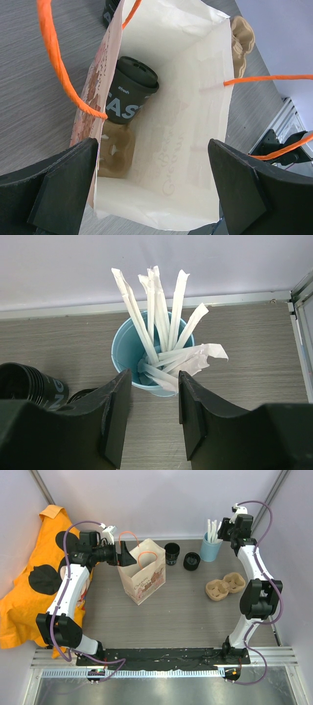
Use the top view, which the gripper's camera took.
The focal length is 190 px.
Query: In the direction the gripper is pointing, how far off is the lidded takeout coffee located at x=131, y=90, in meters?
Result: ~0.142 meters
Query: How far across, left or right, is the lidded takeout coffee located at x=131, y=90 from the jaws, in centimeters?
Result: Left 3.5 centimeters
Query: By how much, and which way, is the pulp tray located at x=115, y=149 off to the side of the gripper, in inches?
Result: Left 3.2 inches
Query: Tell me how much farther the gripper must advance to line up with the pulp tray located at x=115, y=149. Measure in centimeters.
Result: ~12.2 centimeters
